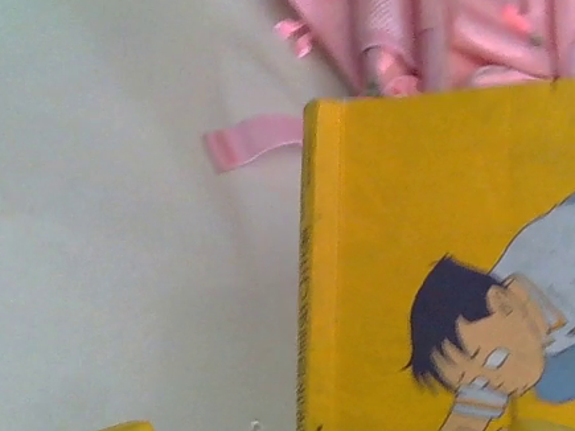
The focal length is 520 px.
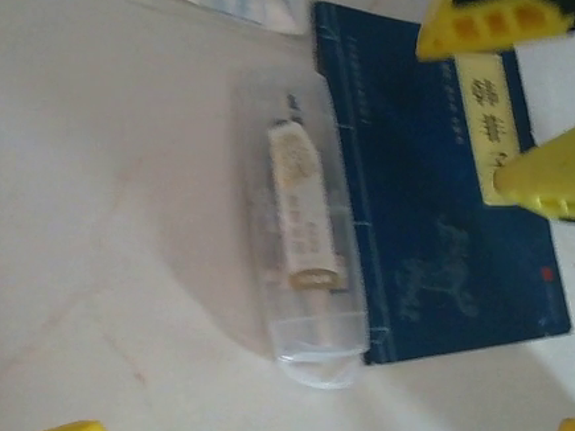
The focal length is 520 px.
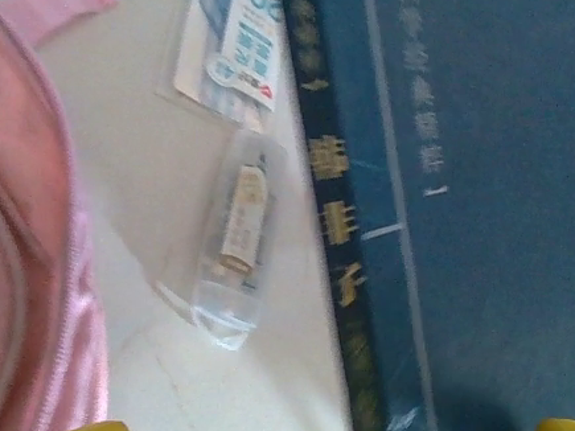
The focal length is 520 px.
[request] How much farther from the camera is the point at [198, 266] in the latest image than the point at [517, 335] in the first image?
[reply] 6.9 inches
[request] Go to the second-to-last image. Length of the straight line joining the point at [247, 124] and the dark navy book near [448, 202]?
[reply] 4.3 inches
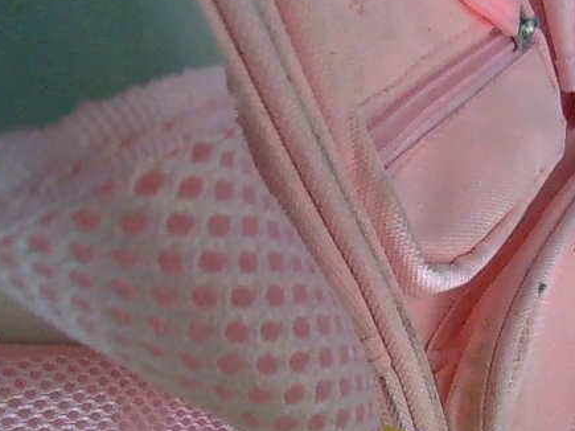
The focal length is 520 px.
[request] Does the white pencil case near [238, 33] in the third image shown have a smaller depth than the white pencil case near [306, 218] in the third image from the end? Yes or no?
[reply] no
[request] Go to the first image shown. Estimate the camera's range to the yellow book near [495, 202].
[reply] 5.5 inches
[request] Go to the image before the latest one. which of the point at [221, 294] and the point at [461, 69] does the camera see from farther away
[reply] the point at [221, 294]
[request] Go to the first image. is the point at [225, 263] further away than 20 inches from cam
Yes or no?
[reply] no
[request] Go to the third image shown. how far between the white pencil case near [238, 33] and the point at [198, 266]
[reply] 7.0 inches
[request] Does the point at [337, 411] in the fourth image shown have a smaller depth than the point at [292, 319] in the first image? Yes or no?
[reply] yes
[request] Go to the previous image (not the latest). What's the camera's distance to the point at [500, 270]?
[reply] 3.6 inches
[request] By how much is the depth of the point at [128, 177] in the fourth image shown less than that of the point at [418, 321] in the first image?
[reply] 3.1 inches
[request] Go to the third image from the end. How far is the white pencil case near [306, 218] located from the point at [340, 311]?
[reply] 1.7 inches
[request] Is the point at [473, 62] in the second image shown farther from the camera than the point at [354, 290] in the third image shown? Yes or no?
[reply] yes
